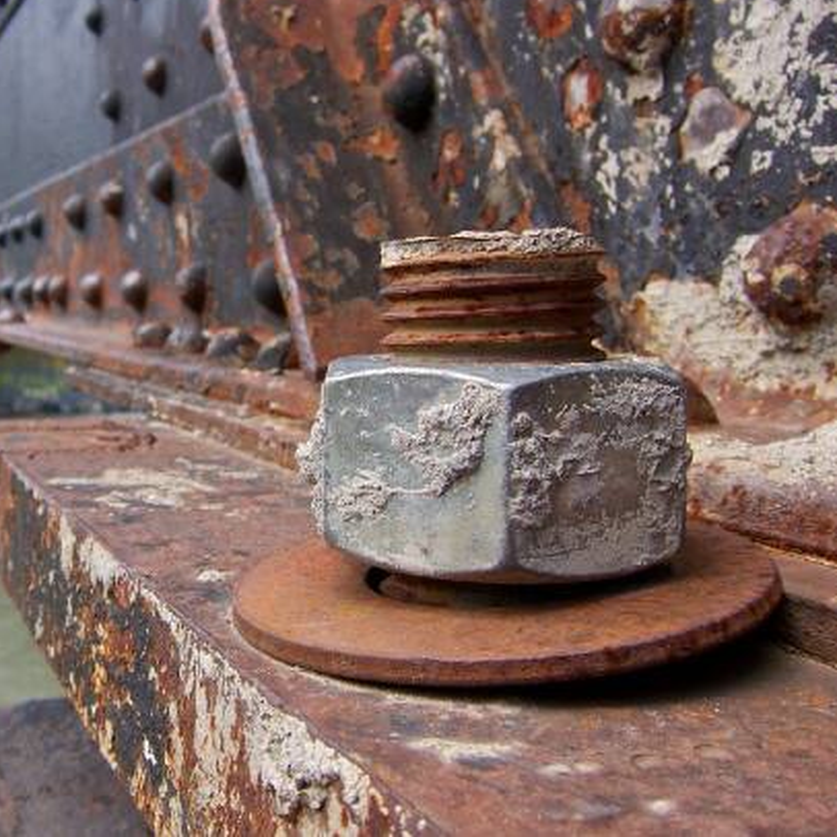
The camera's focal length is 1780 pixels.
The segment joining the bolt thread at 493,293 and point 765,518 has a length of 0.05m.
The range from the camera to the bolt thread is 0.26m.
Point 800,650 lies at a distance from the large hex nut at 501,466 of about 0.05m.
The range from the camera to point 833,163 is 0.28m.
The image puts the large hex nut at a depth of 0.26m.
